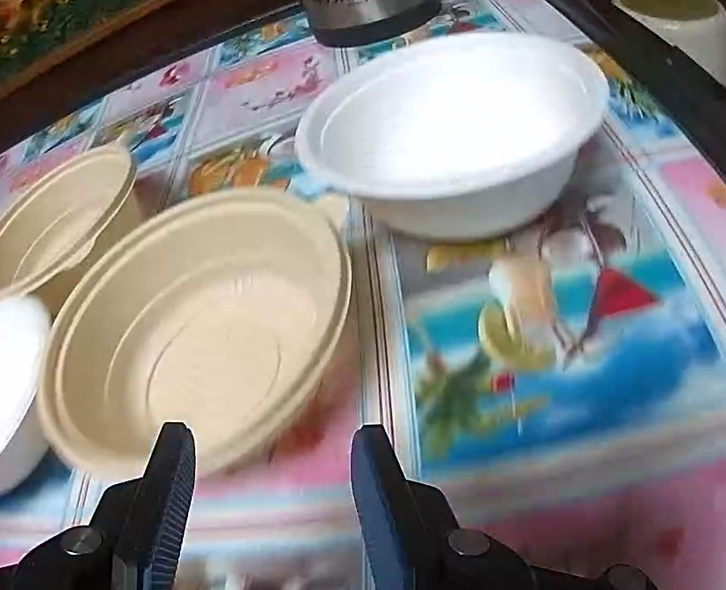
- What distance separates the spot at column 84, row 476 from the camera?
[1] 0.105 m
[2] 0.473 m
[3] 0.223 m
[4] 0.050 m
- 3
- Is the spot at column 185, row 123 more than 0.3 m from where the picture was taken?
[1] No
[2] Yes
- 2
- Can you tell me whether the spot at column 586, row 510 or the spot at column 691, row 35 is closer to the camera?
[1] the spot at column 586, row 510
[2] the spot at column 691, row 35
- 1
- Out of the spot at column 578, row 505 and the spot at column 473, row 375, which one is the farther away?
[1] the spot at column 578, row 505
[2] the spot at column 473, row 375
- 2
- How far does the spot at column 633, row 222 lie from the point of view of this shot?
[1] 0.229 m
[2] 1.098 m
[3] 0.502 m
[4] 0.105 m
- 1
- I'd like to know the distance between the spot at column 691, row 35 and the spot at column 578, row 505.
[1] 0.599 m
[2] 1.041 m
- 2
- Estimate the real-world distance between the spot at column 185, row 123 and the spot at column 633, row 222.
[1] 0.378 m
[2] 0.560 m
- 1
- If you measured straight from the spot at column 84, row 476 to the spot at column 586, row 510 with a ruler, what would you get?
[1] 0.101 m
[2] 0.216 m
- 2
